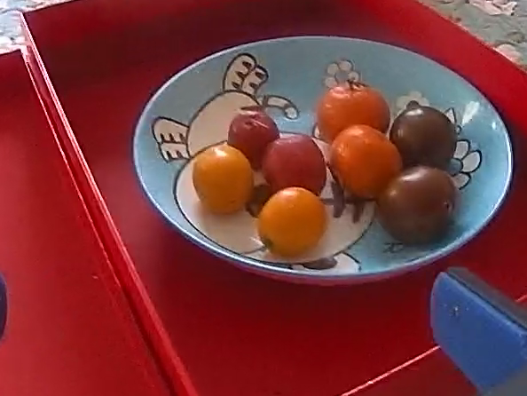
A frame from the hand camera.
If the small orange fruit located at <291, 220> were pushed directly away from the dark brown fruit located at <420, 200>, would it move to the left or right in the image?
left
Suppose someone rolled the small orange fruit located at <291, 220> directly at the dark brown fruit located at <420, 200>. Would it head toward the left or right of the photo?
right
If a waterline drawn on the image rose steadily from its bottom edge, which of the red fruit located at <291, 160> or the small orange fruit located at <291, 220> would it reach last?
the red fruit
